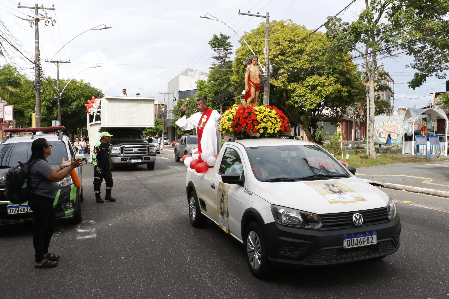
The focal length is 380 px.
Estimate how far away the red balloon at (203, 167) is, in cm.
626.6
